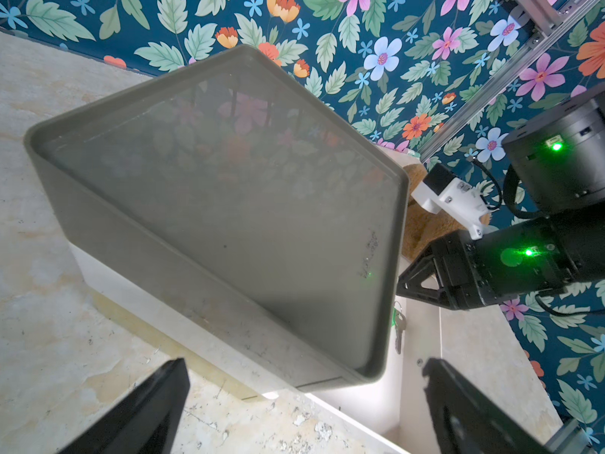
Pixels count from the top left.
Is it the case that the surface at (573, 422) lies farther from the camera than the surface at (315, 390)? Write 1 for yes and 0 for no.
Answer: 1
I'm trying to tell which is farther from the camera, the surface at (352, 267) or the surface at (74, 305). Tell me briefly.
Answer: the surface at (74, 305)
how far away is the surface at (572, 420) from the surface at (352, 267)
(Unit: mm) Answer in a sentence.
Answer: The distance is about 769 millimeters.
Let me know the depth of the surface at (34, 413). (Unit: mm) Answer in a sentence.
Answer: That's 216 millimeters.
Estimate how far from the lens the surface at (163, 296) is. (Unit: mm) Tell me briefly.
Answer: Estimated at 160 millimeters.
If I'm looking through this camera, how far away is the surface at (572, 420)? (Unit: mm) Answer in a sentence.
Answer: The camera is 534 millimeters from the surface at (572, 420).
